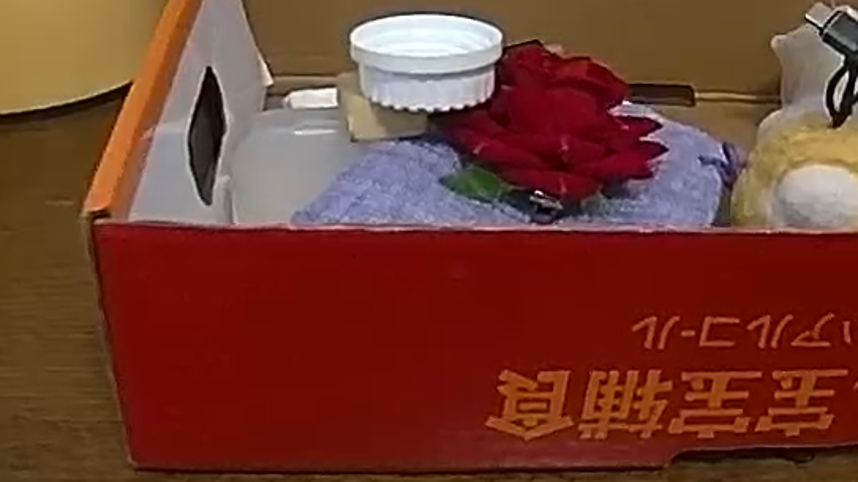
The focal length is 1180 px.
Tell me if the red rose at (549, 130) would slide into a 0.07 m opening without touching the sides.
yes
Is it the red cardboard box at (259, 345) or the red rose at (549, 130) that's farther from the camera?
the red rose
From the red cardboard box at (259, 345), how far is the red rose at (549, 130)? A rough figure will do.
0.10 m
